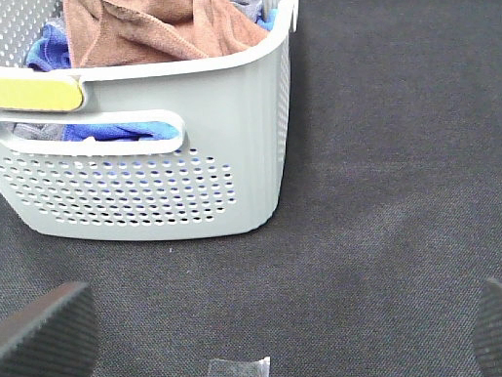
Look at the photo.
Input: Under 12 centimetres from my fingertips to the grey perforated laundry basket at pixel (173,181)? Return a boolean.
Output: false
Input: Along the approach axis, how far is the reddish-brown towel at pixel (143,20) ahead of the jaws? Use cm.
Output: 36 centimetres
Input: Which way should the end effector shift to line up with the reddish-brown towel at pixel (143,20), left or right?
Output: left
